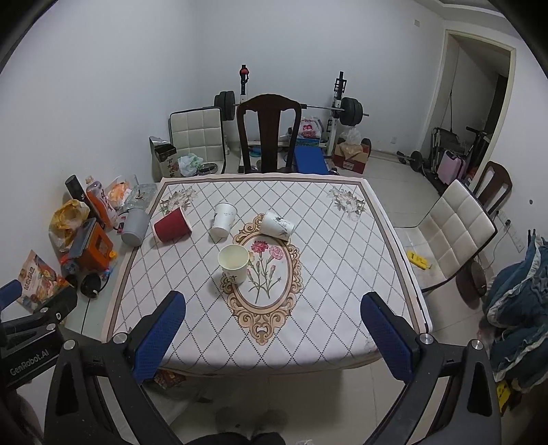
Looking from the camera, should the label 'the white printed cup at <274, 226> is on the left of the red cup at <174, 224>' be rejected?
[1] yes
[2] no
1
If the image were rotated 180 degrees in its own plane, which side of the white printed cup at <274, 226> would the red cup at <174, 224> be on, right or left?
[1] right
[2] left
1
